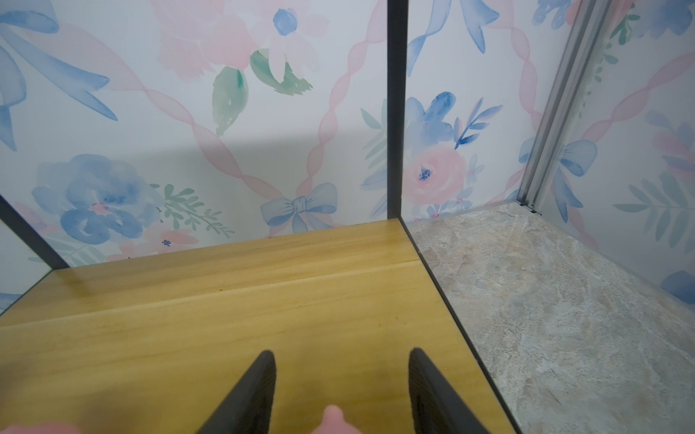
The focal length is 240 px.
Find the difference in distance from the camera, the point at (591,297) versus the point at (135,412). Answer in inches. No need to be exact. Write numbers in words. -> Nine inches.
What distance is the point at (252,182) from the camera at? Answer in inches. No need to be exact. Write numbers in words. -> Sixteen inches.
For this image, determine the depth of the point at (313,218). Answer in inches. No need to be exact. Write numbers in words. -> Nineteen inches.
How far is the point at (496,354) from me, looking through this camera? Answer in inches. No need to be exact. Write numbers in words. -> Eleven inches.
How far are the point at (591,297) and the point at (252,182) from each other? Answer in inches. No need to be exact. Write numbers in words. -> Twenty-one inches.
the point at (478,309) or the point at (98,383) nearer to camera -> The point at (98,383).
